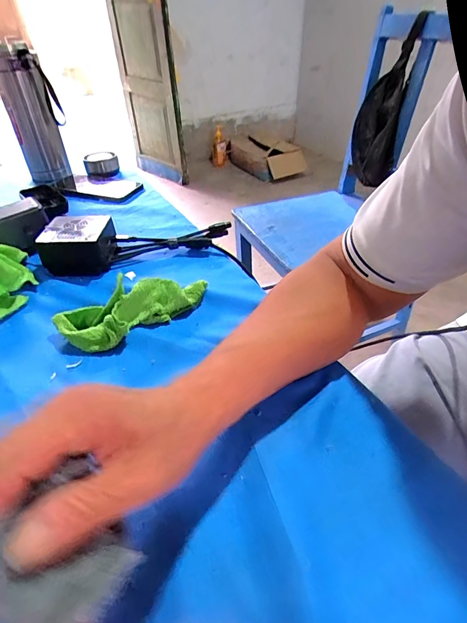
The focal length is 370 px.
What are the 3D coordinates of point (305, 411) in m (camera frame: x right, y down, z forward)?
(0.060, 0.083, 0.298)

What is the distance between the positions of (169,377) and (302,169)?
7.125 feet

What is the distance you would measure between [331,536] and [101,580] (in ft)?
0.462

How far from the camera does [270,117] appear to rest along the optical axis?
241.6 cm

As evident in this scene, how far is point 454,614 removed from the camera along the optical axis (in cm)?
20.1

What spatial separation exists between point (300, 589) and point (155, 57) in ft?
6.919

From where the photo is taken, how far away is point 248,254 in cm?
110.9

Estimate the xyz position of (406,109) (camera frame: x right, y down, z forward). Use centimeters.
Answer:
(41.8, -48.9, 89.3)

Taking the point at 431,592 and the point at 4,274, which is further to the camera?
the point at 4,274

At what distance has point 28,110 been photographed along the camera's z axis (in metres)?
0.687

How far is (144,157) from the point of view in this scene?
7.226ft

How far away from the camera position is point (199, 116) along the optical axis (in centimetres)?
232.3

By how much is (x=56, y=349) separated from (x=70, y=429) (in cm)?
21.4

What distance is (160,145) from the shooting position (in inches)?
85.67

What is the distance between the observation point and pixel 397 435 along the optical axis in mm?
282

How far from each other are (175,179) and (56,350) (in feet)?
7.344

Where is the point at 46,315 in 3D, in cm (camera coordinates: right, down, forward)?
(-20.7, 0.5, 40.5)

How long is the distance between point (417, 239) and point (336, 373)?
0.430ft

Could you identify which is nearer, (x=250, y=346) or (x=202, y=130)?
(x=250, y=346)

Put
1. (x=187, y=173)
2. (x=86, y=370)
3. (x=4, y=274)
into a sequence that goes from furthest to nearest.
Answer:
(x=187, y=173)
(x=4, y=274)
(x=86, y=370)

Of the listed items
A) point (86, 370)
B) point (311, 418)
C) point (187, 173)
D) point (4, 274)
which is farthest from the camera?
point (187, 173)

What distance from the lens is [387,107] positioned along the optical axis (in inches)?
35.66

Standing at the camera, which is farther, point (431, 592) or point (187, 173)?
point (187, 173)
